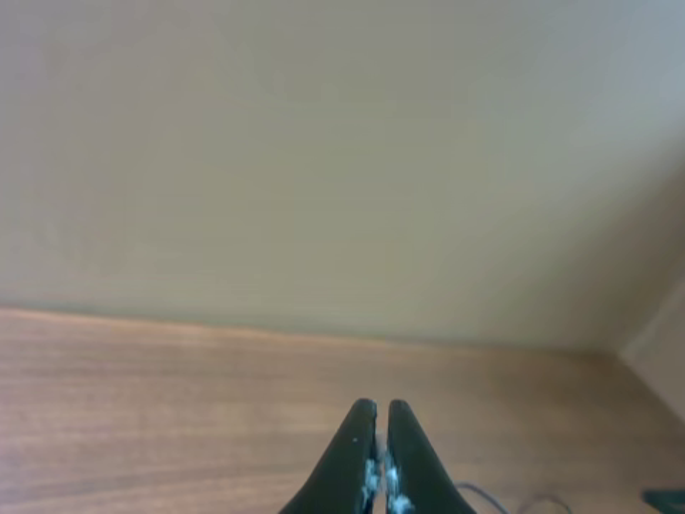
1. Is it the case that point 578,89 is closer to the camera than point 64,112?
no
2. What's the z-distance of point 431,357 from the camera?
0.754 m
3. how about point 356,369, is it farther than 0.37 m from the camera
yes
